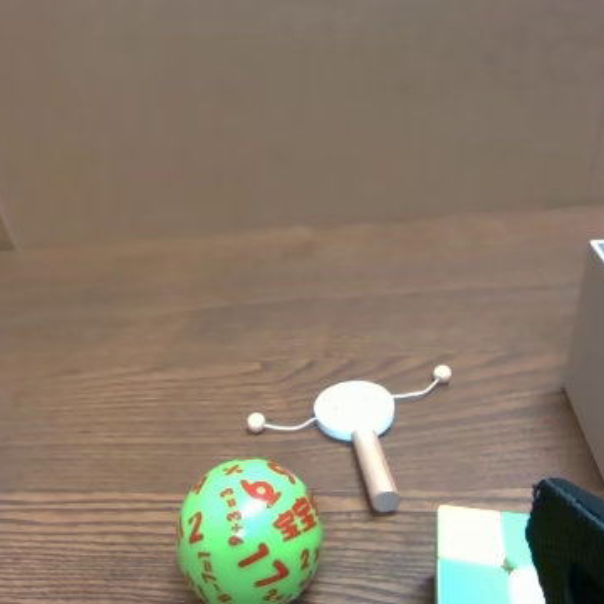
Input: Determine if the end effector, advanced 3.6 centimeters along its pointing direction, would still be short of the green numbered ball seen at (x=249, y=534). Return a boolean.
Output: true
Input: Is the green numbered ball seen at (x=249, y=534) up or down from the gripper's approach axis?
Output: down
